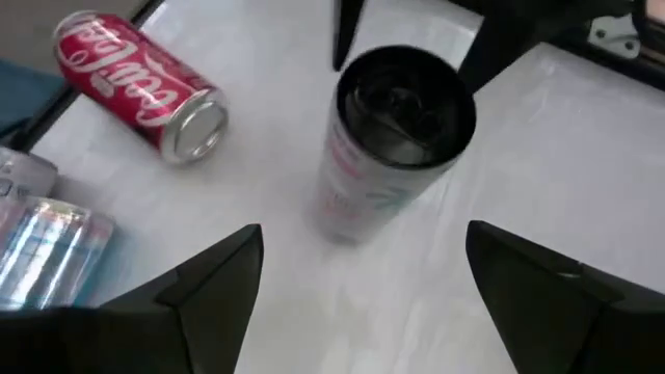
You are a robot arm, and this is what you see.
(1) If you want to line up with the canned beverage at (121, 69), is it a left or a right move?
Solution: left
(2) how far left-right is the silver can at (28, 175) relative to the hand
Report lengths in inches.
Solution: left: 8.1 inches
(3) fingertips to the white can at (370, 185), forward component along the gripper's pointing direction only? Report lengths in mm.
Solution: approx. 40 millimetres
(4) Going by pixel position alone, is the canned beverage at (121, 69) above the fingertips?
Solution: yes
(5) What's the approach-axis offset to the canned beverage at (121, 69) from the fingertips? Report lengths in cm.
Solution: approx. 14.7 centimetres
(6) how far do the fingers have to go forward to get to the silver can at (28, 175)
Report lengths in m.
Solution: approx. 0.107 metres
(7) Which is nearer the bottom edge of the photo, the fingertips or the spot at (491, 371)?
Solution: the spot at (491, 371)
